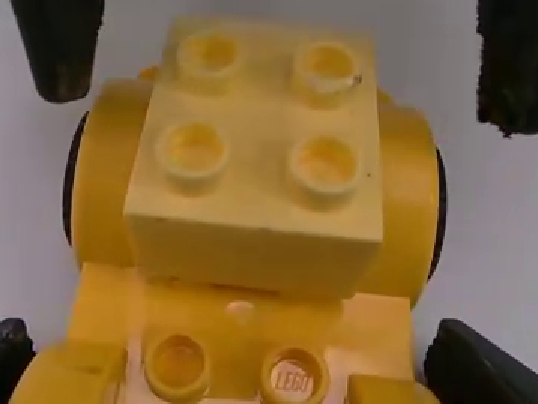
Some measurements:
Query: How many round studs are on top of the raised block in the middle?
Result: Four studs
Query: Is the pale yellow block near column 253, row 165 less than 2.4 cm away from the gripper tips or not?
Result: Nope.
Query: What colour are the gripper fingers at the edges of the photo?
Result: The gripper fingers are black.
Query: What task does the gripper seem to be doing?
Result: Handling a toy brick build
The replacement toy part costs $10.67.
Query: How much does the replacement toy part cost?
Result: The replacement toy part costs $10.67.
